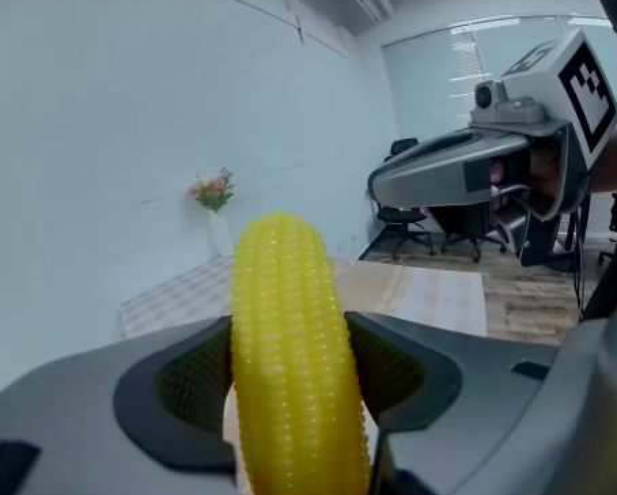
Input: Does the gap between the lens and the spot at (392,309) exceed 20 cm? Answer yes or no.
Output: yes
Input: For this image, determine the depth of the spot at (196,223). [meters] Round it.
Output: 0.73 m
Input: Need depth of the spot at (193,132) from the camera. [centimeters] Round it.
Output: 66 cm
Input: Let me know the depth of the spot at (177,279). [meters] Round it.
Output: 0.67 m
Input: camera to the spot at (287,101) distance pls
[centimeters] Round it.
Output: 105 cm
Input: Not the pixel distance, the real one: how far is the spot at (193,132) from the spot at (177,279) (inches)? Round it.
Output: 23 in
